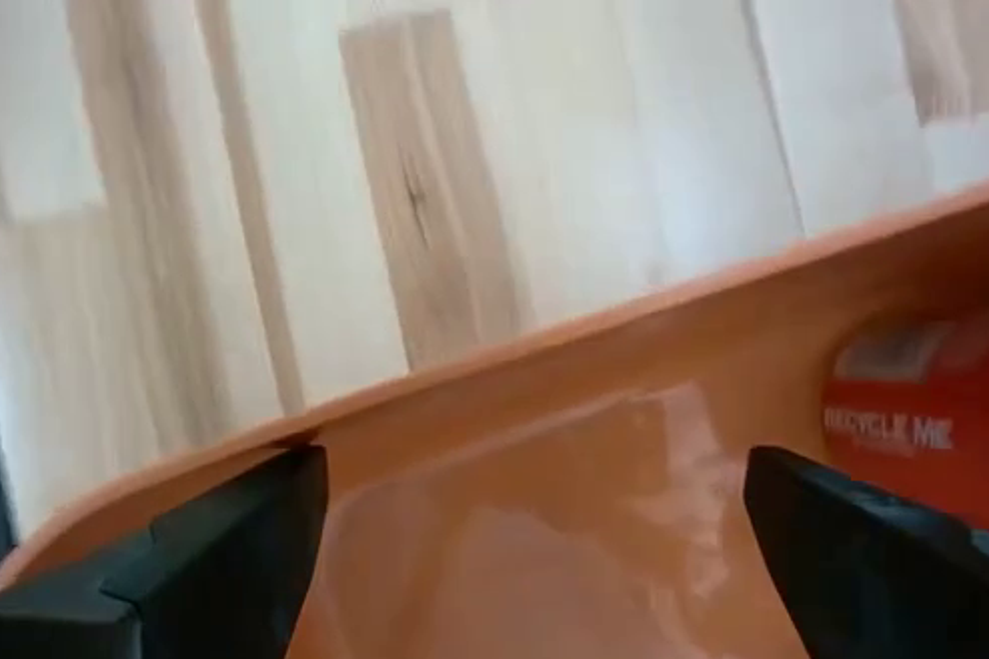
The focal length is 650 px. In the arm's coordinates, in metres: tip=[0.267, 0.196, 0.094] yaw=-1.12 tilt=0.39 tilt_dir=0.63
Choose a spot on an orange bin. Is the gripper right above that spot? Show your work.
Orange bin: at (543, 587)
Going straight down, the gripper lands at: (534, 430)
Error right in the picture ≈ 0.003 m
Error up in the picture ≈ -0.053 m
Picture right, in the arm's axes = (cos(yaw), sin(yaw)) = (cos(-1.12), sin(-1.12)) = (0.436, -0.900)
Picture up, in the arm's axes = (-sin(yaw), cos(yaw)) = (0.900, 0.436)
Move = error right × picture right + error up × picture up = 0.003 × (0.436, -0.900) + (-0.053) × (0.900, 0.436) = (-0.046, -0.026) m
New position = tip + move = (0.267, 0.196) + (-0.046, -0.026) = (0.221, 0.170) m
Distance to move = √((-0.046)² + (-0.026)²) = 0.053 m
Lined up (within 0.02 m)? 0.053 ≥ 0.02, so no
